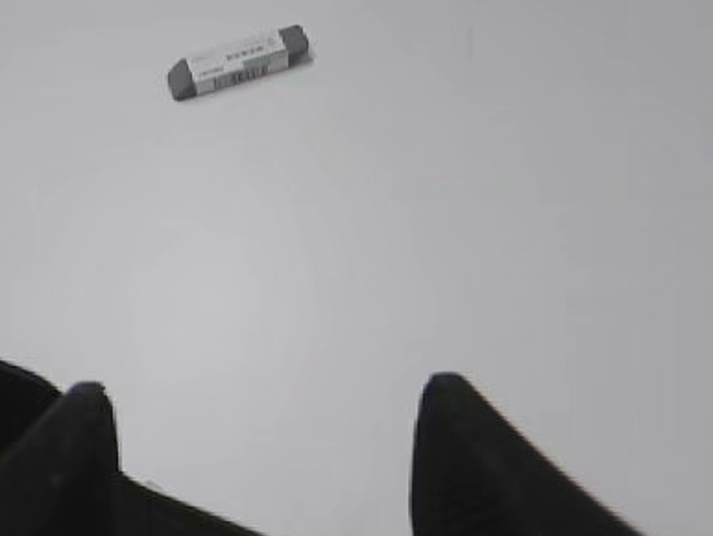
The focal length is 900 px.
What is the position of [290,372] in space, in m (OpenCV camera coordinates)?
(-0.025, 0.040, 0.343)

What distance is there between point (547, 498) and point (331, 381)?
0.255 metres

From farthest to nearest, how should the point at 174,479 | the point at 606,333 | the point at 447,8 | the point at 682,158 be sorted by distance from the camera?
1. the point at 447,8
2. the point at 682,158
3. the point at 606,333
4. the point at 174,479

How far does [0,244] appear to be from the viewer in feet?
1.192

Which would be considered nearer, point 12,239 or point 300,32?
point 12,239

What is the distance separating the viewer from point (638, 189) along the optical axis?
381 millimetres

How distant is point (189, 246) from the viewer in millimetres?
365

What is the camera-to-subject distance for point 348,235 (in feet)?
1.209

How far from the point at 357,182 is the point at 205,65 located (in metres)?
0.085

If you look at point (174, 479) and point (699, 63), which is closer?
point (174, 479)

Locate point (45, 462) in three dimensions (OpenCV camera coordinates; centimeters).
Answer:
(-3.2, 2.0, 9.2)

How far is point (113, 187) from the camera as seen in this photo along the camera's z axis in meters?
0.376

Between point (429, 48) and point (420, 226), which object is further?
point (429, 48)

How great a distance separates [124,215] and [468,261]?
142mm

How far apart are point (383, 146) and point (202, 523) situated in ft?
0.561

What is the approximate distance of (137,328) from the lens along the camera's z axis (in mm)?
349

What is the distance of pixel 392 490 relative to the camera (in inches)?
12.82

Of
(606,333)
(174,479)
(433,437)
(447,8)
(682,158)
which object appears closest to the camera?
(433,437)

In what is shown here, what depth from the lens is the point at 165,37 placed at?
0.411m

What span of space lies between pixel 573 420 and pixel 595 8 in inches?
7.66

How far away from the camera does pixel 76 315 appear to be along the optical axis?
1.152 feet

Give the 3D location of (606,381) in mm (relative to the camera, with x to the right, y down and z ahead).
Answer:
(92, 42, 345)
